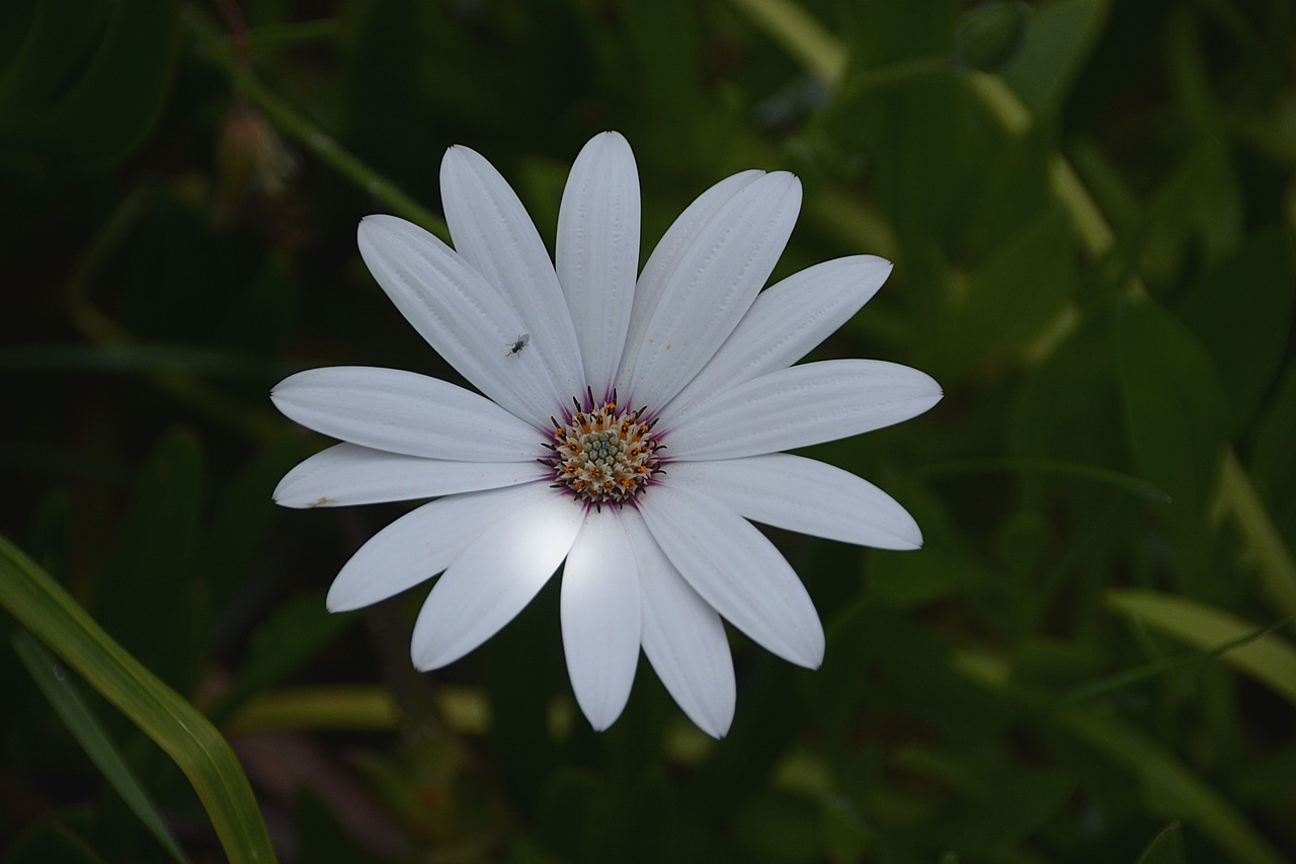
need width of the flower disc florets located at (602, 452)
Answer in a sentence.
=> Measured across, the flower disc florets located at (602, 452) comes to 12 millimetres.
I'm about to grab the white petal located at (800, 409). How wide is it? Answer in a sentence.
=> To grasp the white petal located at (800, 409), the gripper must open about 8 millimetres.
